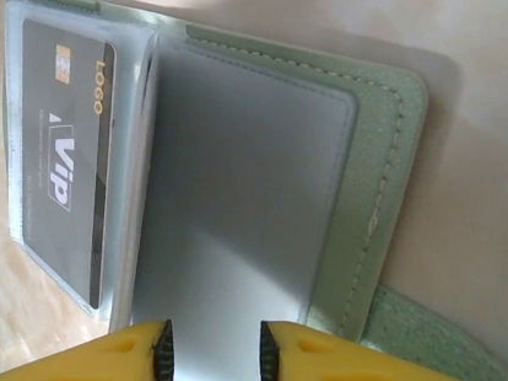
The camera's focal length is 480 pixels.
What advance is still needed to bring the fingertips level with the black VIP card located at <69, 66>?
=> Approx. 7.5 cm
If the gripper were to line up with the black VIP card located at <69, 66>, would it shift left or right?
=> Left
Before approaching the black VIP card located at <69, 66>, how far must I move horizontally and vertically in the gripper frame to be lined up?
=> Left by 4.4 cm / up by 3.5 cm
